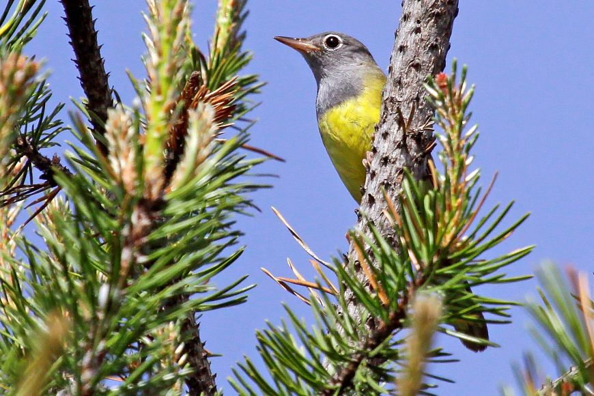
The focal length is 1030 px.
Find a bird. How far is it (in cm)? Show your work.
Position in the image: (353, 119)
Edges: (315, 34), (476, 351)
Span in pixels = √((476 − 315)² + (351 − 34)²) = 356 px
Real span ≈ 12.3 cm
Distance = focal length × real span / span in pixels = 1030 × 12.3 / 356 = 35.6 cm
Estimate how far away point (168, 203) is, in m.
0.175
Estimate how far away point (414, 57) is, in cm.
24.8
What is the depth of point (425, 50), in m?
0.248
